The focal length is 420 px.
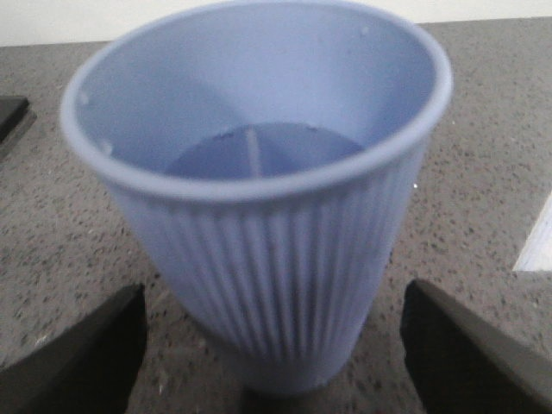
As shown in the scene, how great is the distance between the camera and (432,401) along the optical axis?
9.5 cm

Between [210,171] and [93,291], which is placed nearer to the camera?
[210,171]

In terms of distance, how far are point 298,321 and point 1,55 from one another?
40.8 centimetres

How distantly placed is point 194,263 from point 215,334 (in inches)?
1.48

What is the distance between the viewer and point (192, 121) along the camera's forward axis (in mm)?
130

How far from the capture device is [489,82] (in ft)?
0.952

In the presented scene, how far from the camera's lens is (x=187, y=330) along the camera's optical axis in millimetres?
168

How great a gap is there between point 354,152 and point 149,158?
5.7 cm

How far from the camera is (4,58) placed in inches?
14.74

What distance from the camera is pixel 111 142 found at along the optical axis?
100 millimetres

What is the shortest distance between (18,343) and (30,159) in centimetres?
13.3

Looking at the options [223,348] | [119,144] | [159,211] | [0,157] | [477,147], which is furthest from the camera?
[0,157]

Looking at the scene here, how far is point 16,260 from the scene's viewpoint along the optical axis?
201 mm

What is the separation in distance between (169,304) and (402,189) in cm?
12.0

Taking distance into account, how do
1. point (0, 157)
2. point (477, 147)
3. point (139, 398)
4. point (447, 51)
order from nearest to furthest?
1. point (139, 398)
2. point (477, 147)
3. point (0, 157)
4. point (447, 51)

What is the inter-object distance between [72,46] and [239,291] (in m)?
0.377

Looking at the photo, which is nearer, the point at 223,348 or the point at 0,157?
the point at 223,348

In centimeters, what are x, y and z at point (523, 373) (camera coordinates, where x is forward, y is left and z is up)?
(6.9, -4.0, -2.9)

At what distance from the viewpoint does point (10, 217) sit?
0.224 metres

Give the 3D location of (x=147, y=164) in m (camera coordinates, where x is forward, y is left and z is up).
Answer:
(0.114, 0.036, 0.009)

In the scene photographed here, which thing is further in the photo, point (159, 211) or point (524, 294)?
point (524, 294)

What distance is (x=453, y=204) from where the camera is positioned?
20.8cm

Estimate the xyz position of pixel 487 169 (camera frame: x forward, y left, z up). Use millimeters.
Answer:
(225, -110, 15)
